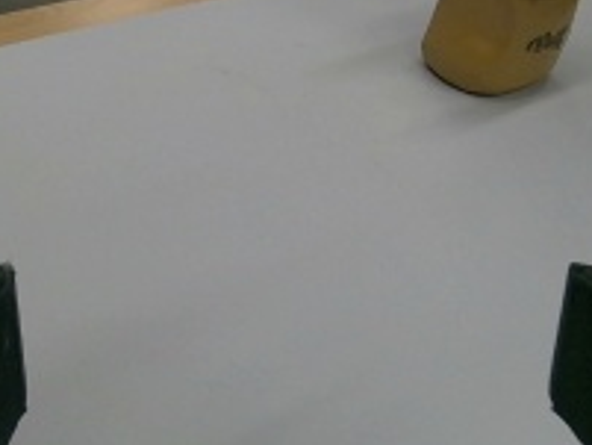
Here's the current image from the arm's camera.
(1) Compute the depth of the spot at pixel <546, 160> in camera coordinates.
Solution: 14.0 inches
(2) What's the straight distance from the spot at pixel <546, 160> over to the spot at pixel <490, 310>?
Solution: 4.8 inches
(3) How far from the camera would you say the spot at pixel <490, 310> is?
Solution: 10.5 inches
(4) Report the depth value at the spot at pixel <175, 281>.
Solution: 10.2 inches
(5) The spot at pixel <175, 281> and the spot at pixel <113, 405>: distance?
Solution: 2.5 inches
(6) Does the spot at pixel <113, 405> appear closer to the camera than the spot at pixel <251, 240> in this picture?
Solution: yes
(7) The spot at pixel <399, 428> is less than 6 inches from camera, true?
Solution: no
(8) Distance of the spot at pixel <128, 428> from the lens?
Solution: 8.1 inches
